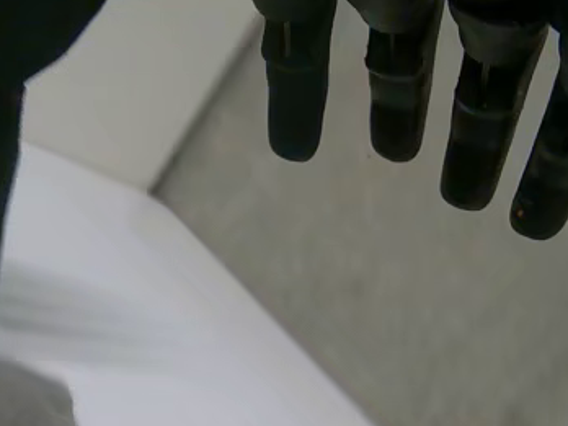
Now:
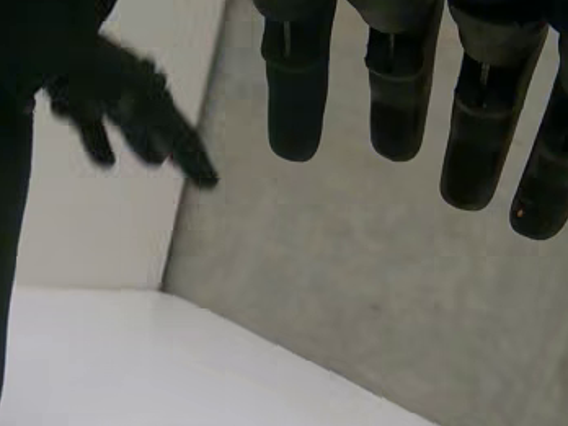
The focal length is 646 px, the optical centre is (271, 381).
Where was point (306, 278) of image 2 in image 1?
[298, 235]
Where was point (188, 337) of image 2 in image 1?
[162, 251]
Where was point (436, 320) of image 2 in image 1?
[409, 324]
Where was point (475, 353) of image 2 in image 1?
[434, 369]
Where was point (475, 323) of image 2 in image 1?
[444, 341]
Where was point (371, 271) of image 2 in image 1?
[364, 253]
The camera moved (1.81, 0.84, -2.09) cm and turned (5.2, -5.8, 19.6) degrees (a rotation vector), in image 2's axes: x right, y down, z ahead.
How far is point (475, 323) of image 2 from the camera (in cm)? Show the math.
Match in image 1: (444, 341)
Lens distortion: small
With the camera's turn undone = (444, 341) rotated by (-5.2, 5.8, -19.6) degrees = (499, 330)
Shift in x = 499 - 475 = 24 px
Pixels from centre = 499 - 271 = 228 px
Depth = (focal length × move right - pixels from centre × move ahead) / shift = (646 × 1.81 - 228 × (-2.09)) / 24 = (1169.26 - (-476.52)) / 24 = 1645.78 / 24 = 68.6 cm
